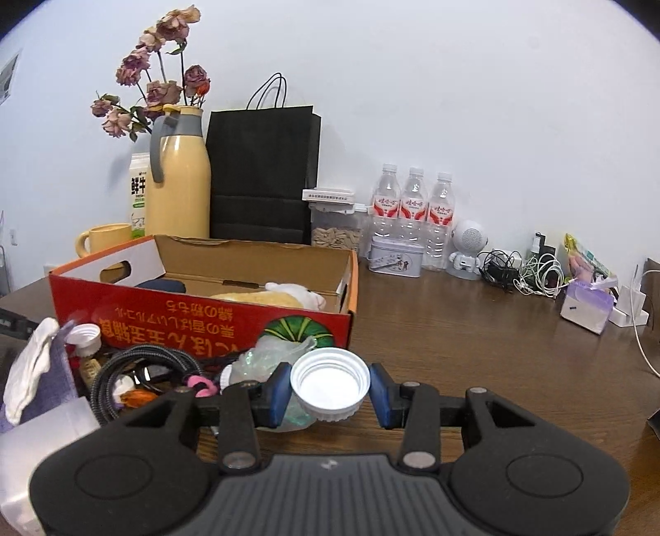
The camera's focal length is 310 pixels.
- the wooden table at 474,351 camera distance: 0.328 metres
- camera-to-red cardboard box at 206,325 distance: 0.224 metres
- point 591,258 depth value: 0.596 metres
- point 516,76 distance to camera: 0.515 metres
- distance camera to point 281,43: 0.569 metres
- estimated depth of point 279,196: 0.602 metres
- camera depth of point 225,170: 0.608 metres
- camera-to-point 173,70 distance: 0.614 metres
